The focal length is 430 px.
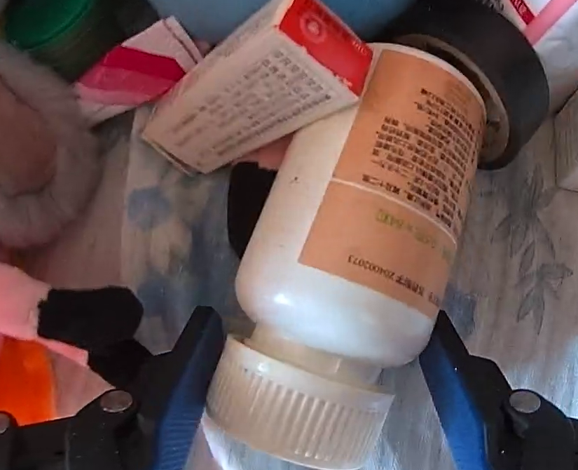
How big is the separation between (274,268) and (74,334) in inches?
2.10

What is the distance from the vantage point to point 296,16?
7.3cm

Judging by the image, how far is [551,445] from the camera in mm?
59

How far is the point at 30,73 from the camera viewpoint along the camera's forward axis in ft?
0.38

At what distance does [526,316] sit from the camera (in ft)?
0.41

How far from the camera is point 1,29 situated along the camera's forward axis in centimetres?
11.1

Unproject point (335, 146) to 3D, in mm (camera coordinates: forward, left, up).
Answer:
(88, -10, 18)

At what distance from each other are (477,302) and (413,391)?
3.4 centimetres

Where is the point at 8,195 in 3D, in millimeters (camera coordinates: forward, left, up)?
(115, 89, 11)

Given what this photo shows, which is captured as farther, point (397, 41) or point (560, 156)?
point (560, 156)

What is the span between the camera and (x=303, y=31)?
0.07 metres

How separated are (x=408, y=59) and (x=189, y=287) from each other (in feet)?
0.30

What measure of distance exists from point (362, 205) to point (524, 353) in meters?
0.08

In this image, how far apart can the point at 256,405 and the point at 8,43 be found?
13.2 cm

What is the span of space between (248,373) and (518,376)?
3.50 inches

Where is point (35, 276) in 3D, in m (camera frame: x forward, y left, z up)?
(0.133, 0.089, -0.016)

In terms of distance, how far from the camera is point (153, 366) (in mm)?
87

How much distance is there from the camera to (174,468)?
0.07m

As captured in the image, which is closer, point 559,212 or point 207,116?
point 207,116

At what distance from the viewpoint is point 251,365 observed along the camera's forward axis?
3.48 inches

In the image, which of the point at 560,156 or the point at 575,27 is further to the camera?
the point at 560,156
